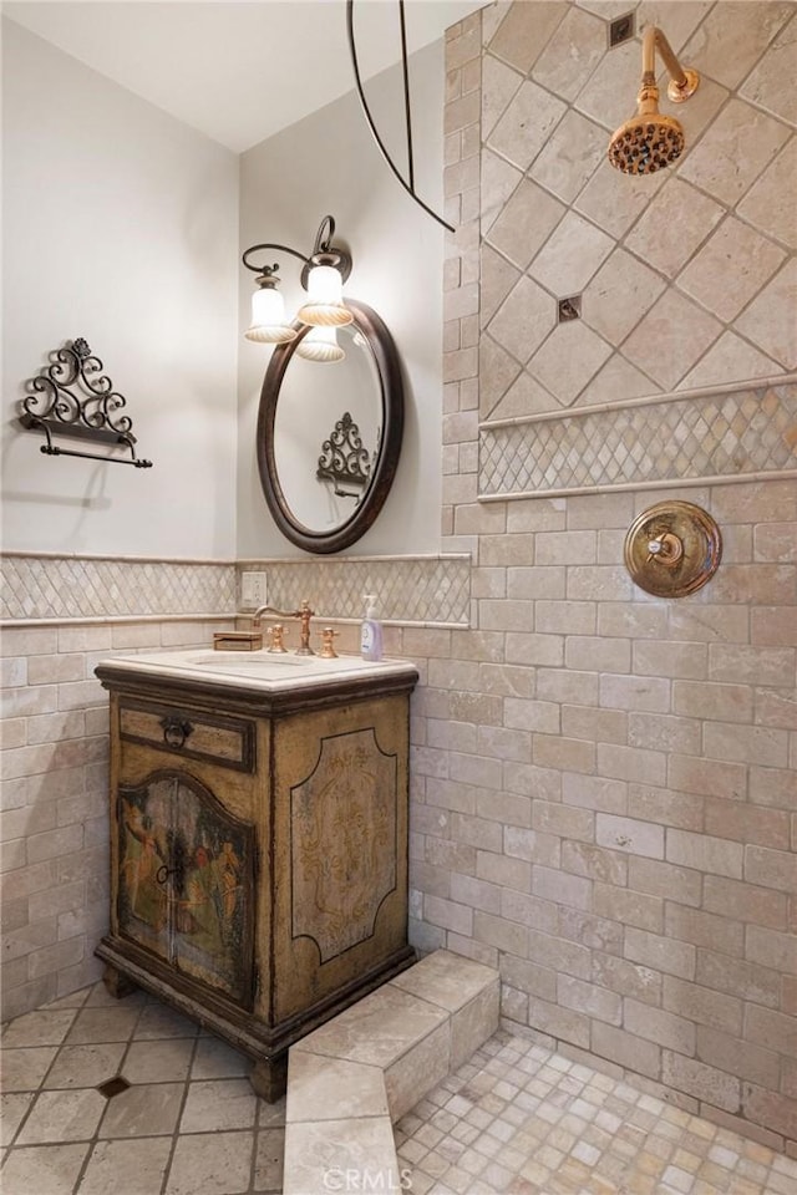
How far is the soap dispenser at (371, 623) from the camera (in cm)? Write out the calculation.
Opposite edges: (371, 594), (371, 660)
Actual size ≈ 19.2 cm
Size in pixels = 660 - 594 = 66 px
Focal length ≈ 700 px
Depth = focal length · actual size / size in pixels = 700 · 19.2 / 66 = 203.6 cm
